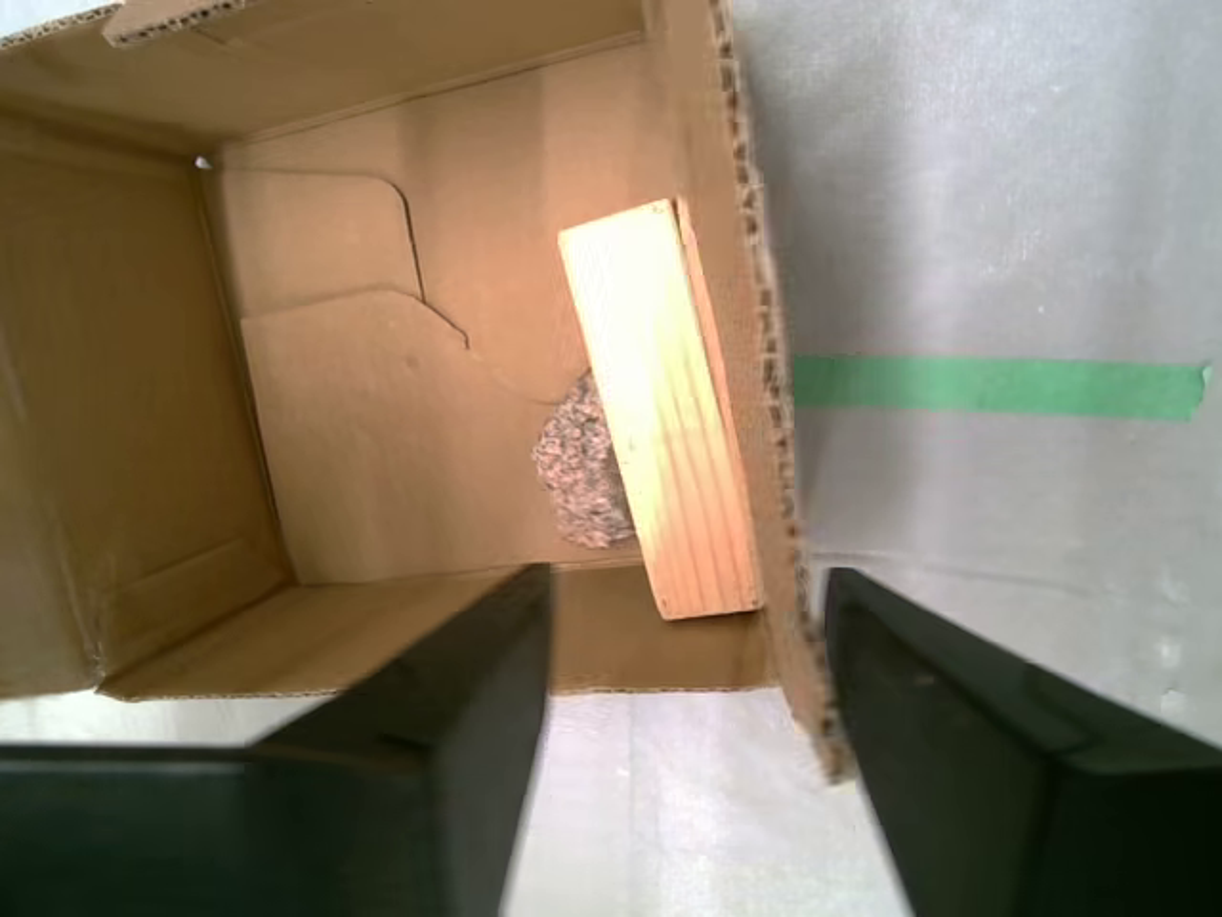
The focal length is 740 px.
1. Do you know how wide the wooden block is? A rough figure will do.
approximately 33 mm
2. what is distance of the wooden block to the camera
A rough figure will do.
approximately 214 mm
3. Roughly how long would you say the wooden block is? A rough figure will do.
approximately 122 mm
